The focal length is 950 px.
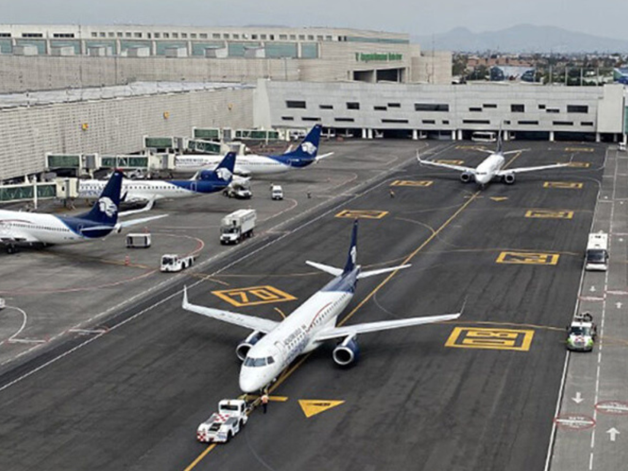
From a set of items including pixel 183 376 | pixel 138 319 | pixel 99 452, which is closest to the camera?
pixel 99 452

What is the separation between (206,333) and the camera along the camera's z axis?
230ft

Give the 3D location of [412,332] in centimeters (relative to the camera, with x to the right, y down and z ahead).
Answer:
(722, 709, 6987)

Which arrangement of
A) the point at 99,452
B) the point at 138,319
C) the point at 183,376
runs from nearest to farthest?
the point at 99,452 < the point at 183,376 < the point at 138,319

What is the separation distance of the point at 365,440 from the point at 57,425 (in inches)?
676

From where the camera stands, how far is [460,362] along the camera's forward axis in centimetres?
6300

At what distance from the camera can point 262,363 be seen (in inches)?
2180

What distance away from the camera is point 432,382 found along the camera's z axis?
194ft

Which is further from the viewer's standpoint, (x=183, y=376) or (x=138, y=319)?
(x=138, y=319)

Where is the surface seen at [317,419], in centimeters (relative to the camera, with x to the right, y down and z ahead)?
(19, 1030, 5344)

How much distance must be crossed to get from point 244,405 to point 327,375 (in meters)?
8.61

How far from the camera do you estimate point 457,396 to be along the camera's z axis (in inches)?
2232

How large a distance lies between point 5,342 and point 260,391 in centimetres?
2221

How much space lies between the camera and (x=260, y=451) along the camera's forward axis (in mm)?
49154

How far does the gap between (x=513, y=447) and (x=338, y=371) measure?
1493 cm

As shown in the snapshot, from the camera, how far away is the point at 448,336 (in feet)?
226

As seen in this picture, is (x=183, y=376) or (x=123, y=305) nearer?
(x=183, y=376)

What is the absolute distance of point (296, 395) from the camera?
57.0 meters

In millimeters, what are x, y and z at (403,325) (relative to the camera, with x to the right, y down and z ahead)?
(5943, 5986, 63414)

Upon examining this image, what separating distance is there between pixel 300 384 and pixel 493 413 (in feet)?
39.5

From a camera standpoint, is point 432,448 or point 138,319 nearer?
point 432,448

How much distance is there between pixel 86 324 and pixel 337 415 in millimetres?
26731

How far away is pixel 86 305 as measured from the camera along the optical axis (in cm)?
7806
